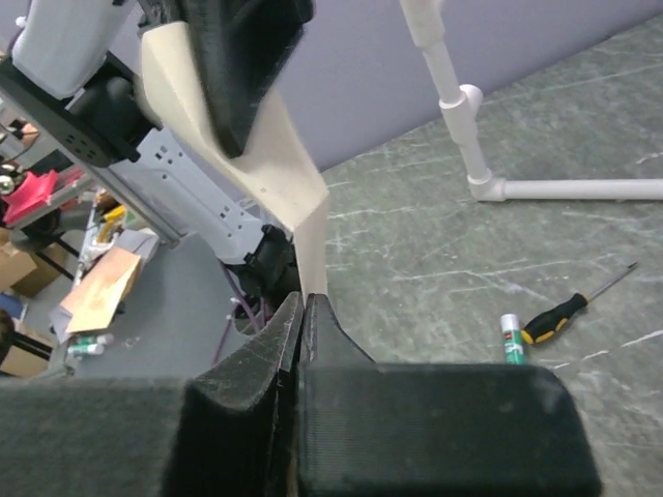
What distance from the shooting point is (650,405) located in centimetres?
44.2

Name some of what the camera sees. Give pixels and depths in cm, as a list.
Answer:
- letter (283, 176): 15.6 cm

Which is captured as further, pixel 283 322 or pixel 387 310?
pixel 387 310

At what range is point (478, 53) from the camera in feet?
2.559

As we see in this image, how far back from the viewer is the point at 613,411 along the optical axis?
0.451m

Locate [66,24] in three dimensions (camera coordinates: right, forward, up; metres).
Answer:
(-0.198, 0.329, 0.167)

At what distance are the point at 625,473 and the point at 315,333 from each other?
46.1 cm

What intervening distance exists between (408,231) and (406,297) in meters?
0.119

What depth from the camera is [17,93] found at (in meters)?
0.407

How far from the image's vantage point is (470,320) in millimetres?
573

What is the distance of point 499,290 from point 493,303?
0.069 ft

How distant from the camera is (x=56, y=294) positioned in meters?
2.596

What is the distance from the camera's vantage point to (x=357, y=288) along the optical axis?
0.681m

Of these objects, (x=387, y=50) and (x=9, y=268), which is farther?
(x=9, y=268)

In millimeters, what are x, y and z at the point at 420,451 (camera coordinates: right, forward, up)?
(6, 30, -14)

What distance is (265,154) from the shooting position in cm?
15.3

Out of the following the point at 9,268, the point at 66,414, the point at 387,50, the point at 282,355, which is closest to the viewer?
the point at 66,414

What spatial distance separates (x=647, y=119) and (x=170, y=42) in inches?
28.64
